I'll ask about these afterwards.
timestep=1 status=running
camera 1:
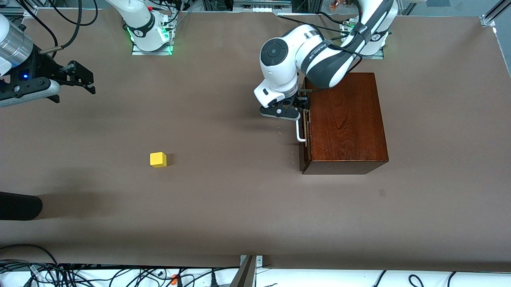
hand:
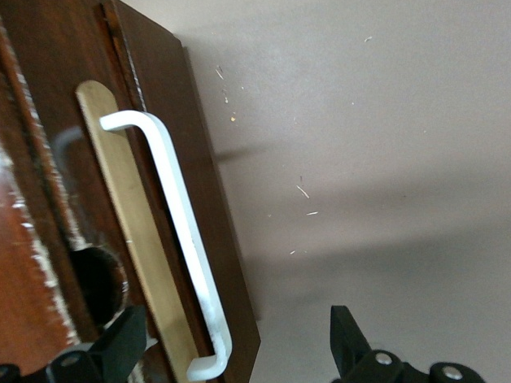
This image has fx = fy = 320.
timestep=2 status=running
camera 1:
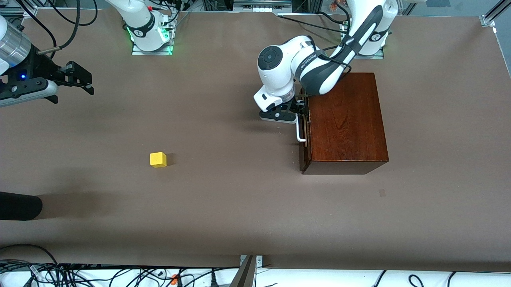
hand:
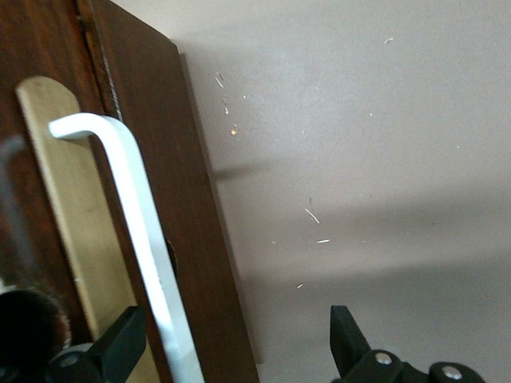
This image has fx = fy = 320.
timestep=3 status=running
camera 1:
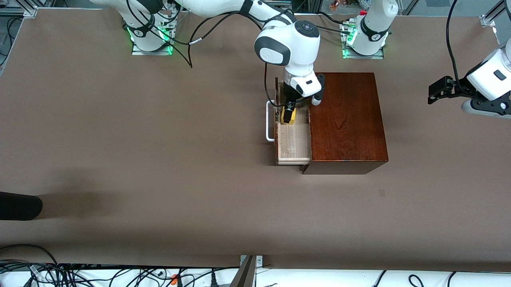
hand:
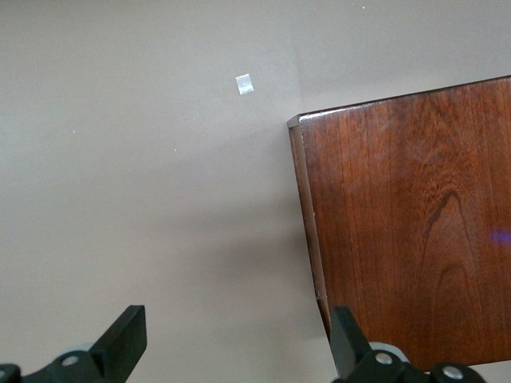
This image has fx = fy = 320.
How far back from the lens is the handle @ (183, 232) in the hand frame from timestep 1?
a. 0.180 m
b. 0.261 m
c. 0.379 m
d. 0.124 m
a
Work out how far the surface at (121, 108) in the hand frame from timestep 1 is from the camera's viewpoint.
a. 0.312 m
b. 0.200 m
b
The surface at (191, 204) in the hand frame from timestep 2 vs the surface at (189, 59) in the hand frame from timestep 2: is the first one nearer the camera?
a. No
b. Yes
b
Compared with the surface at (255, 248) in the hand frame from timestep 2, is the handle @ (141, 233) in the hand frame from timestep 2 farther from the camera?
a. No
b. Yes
a
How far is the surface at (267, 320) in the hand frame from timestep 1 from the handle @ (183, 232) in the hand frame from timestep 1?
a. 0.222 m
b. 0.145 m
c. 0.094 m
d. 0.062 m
a
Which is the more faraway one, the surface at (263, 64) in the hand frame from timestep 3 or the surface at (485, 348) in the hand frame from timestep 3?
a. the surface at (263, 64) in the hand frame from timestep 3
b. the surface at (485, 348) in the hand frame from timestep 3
a
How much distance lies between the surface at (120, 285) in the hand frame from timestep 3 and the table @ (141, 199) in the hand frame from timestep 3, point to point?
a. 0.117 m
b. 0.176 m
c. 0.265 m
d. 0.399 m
b
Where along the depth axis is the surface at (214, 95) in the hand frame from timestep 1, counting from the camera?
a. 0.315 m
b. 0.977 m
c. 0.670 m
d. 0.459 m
a
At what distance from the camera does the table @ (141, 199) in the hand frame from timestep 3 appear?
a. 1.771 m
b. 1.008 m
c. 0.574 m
c
